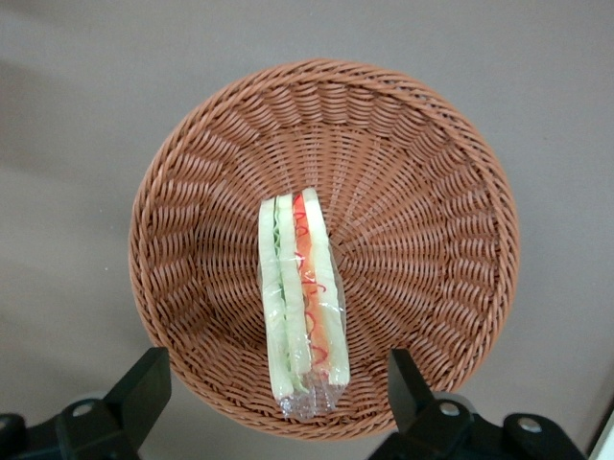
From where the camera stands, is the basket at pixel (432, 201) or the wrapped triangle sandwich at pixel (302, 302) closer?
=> the wrapped triangle sandwich
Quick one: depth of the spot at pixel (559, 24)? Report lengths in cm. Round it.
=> 31 cm
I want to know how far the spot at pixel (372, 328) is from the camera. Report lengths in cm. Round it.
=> 33 cm
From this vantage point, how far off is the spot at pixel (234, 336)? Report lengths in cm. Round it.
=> 34 cm
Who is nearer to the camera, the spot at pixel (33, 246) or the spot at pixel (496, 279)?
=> the spot at pixel (496, 279)
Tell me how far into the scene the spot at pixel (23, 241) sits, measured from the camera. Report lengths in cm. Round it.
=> 33 cm
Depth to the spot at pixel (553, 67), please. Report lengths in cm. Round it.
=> 31 cm
